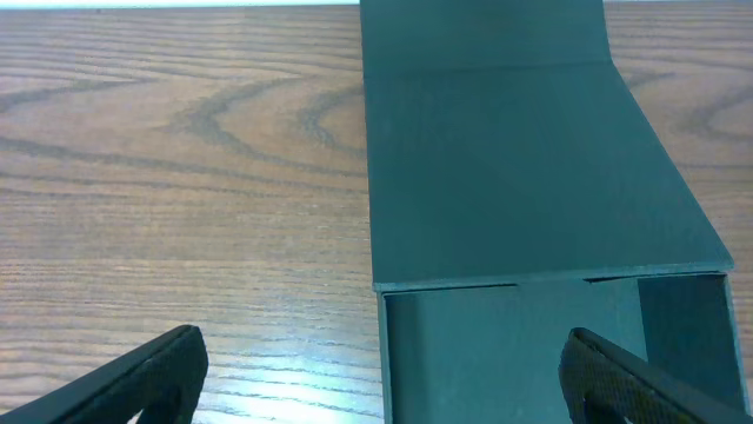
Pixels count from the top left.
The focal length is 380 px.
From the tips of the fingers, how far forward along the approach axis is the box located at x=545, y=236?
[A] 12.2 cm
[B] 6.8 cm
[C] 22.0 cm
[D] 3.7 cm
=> A
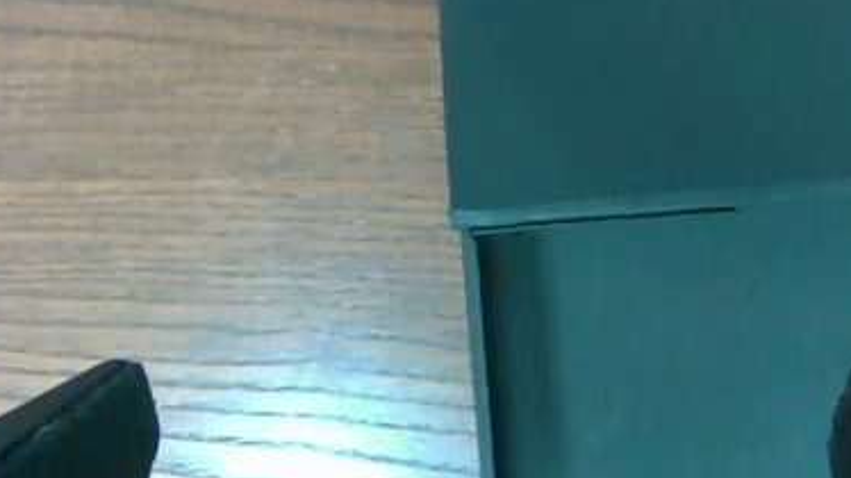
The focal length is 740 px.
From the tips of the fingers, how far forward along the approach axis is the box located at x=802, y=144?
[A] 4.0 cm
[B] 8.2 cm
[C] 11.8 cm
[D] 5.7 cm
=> C
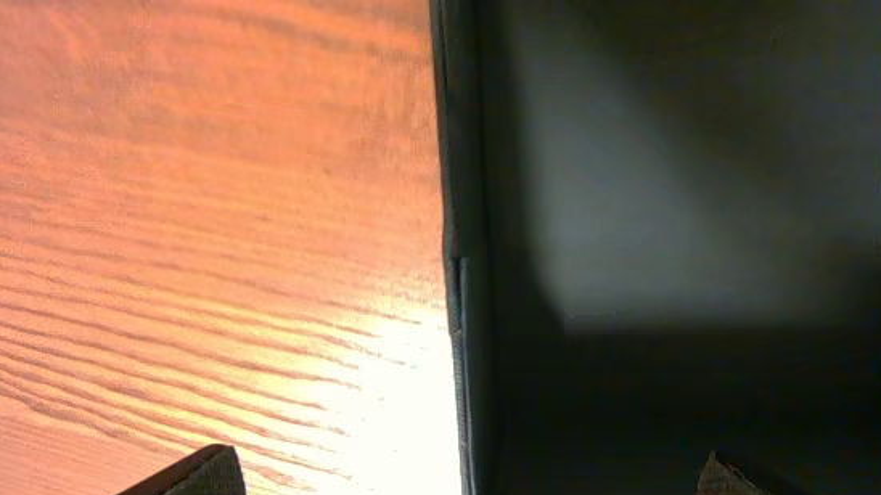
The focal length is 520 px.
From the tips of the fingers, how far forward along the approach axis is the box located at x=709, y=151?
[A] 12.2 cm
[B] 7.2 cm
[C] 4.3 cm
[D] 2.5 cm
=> A
